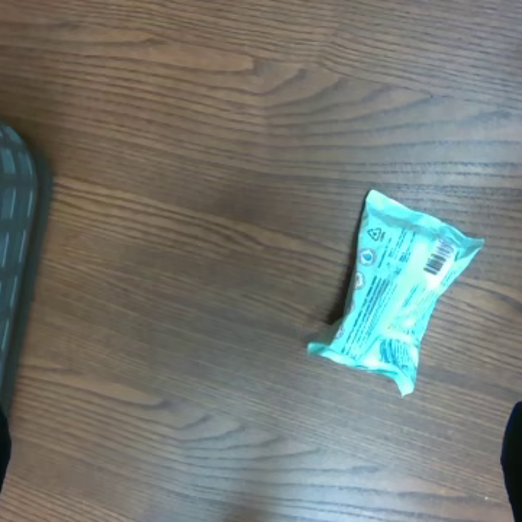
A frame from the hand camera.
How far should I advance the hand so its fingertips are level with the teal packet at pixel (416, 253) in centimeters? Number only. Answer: 22.6
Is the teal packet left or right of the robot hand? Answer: right
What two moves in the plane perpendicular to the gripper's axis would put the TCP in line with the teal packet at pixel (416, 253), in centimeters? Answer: right: 11.8, down: 6.5
